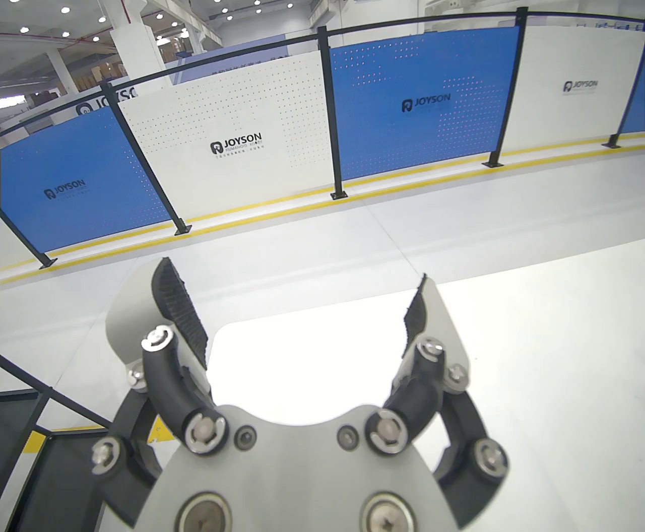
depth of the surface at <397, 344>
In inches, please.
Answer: It's roughly 15 in from the lens.
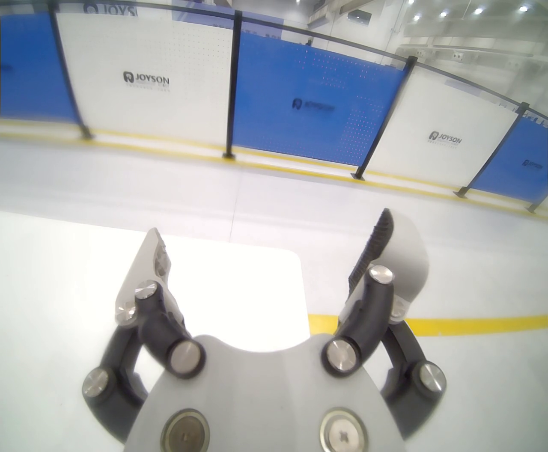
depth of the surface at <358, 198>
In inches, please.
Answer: It's roughly 77 in from the lens.
